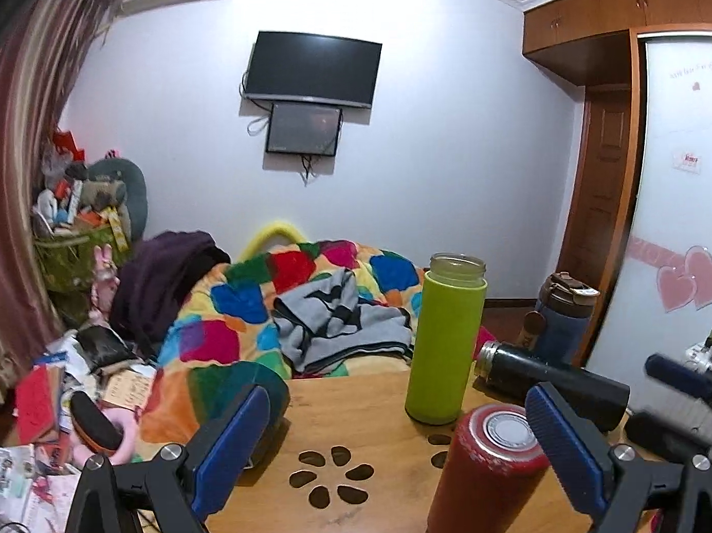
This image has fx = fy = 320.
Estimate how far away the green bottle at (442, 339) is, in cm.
31.5
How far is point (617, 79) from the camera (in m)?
1.524
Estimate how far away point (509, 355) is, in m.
0.382
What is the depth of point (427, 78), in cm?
166.6
